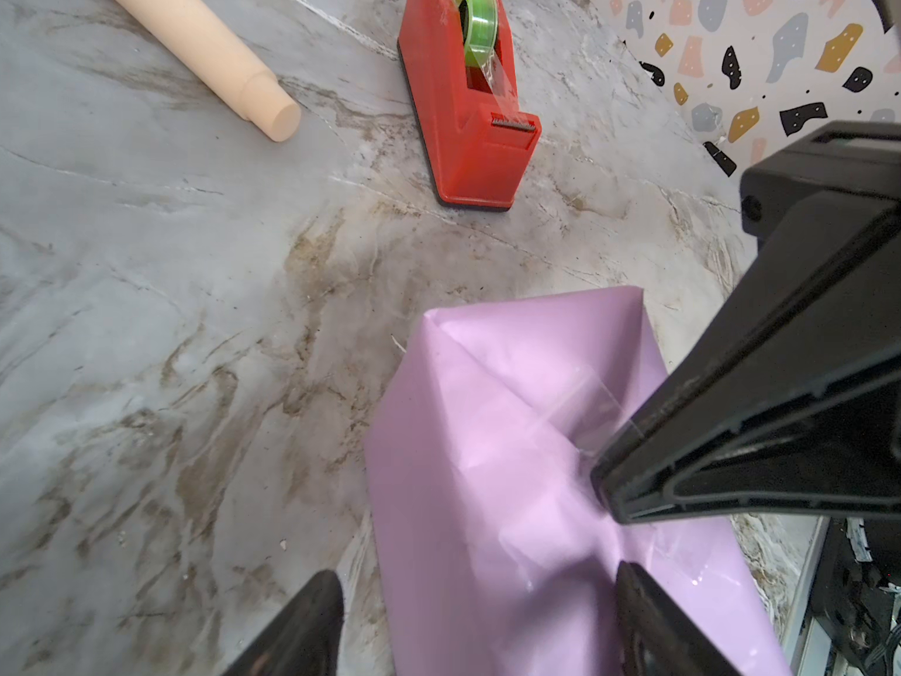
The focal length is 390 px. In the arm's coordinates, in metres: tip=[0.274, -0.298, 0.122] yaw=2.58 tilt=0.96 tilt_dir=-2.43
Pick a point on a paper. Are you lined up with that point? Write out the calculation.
Paper: pixel (473, 485)
Spot straight below the gripper: (476, 597)
Offset right in the image ≈ -0.006 m
Offset up in the image ≈ 0.021 m
Image right, in the arm's axes = (cos(yaw), sin(yaw)) = (cos(2.58), sin(2.58)) = (-0.846, 0.533)
Image up, in the arm's axes = (-sin(yaw), cos(yaw)) = (-0.533, -0.846)
Move = offset right × image right + offset up × image up = -0.006 × (-0.846, 0.533) + 0.021 × (-0.533, -0.846) = (-0.006, -0.021) m
Goal = tip + move = (0.274, -0.298) + (-0.006, -0.021) = (0.268, -0.319) m
Length of the move = √((-0.006)² + (-0.021)²) = 0.022 m
Lined up (within 0.02 m)? 0.022 ≥ 0.02, so no
